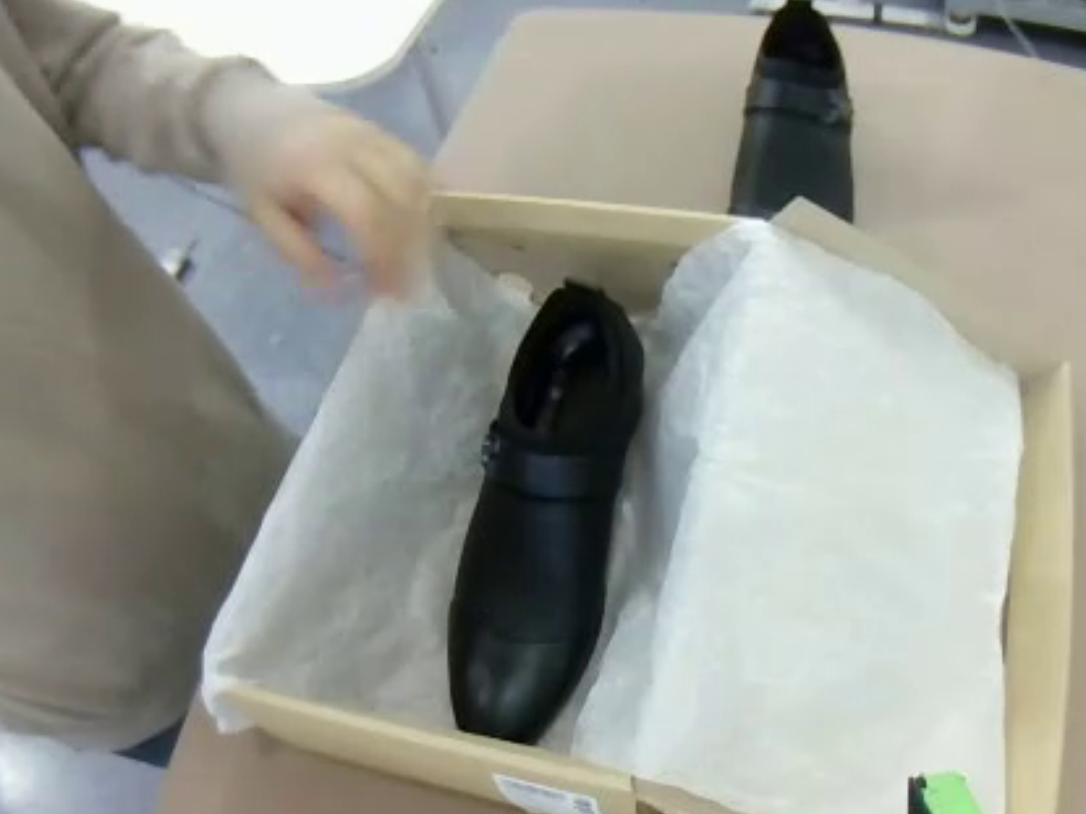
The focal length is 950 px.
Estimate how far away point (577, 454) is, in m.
0.493
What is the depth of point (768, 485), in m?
0.457
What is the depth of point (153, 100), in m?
0.487
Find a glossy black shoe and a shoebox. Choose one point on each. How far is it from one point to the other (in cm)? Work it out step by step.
Glossy black shoe: pixel (529, 598), depth ≈ 49.8 cm
Shoebox: pixel (616, 249), depth ≈ 57.6 cm
Difference in the image plane ≈ 21.6 cm
Depth difference = 57.6 − 49.8 = 7.8 cm
Distance = √(difference in the image plane² + depth difference²) = √(21.6² + 7.8²) = 23.0 cm
